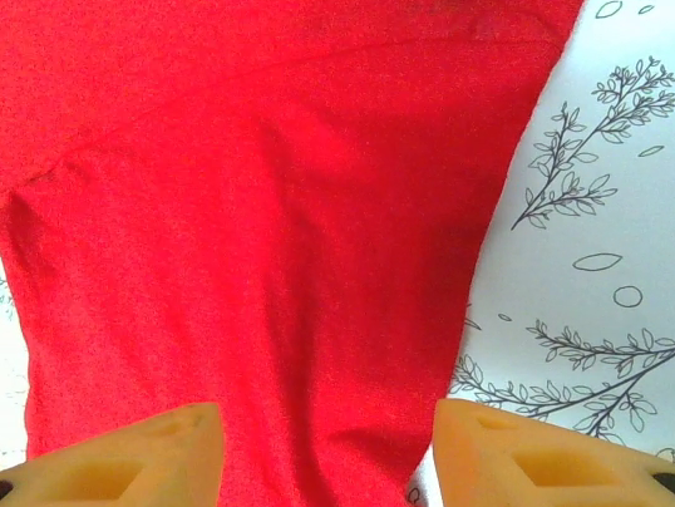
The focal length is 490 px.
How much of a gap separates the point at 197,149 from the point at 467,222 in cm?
9.6

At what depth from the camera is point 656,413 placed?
125 mm

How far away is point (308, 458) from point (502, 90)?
12.4 cm

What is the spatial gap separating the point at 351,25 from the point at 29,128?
0.144m

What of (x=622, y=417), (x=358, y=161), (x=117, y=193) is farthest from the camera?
(x=117, y=193)

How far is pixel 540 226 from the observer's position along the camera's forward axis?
0.444 ft

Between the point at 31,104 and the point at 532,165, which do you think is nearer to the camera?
the point at 532,165

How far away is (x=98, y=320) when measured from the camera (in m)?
0.183

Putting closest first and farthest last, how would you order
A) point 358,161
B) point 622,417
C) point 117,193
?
point 622,417 < point 358,161 < point 117,193

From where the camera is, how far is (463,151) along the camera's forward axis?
0.466ft

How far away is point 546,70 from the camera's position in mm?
136

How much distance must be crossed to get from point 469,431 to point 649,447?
77mm

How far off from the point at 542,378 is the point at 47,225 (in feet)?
0.606

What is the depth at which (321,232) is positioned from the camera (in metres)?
0.156

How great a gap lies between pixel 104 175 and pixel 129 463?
141 mm

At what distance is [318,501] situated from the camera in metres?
0.152

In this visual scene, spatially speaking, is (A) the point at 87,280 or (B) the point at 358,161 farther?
(A) the point at 87,280

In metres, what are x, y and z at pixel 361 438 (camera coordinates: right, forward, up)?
(0.007, 0.148, -0.055)

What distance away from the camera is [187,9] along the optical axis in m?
0.174

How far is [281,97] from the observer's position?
161 millimetres

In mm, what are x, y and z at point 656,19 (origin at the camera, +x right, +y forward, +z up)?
(83, 127, 61)

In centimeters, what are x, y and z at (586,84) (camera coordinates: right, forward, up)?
(6.7, 13.2, 4.6)
